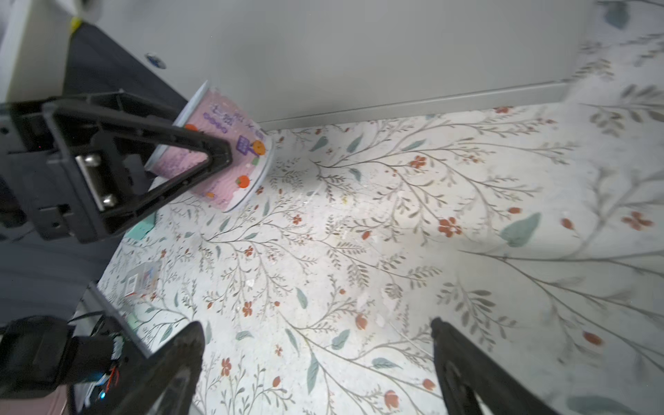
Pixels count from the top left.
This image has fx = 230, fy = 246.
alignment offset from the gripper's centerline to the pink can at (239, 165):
left by 2.1 in; up by 1.4 in
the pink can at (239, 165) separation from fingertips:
4.5 in
